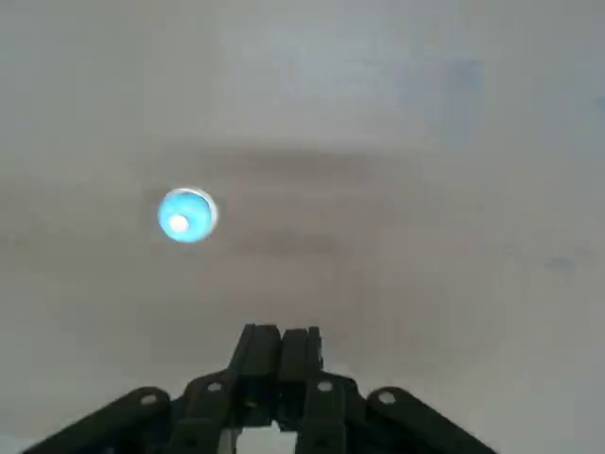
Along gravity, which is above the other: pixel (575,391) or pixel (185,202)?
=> Pixel (185,202).
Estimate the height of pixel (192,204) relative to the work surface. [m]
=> 0.026 meters.
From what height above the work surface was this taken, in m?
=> 0.412 meters.
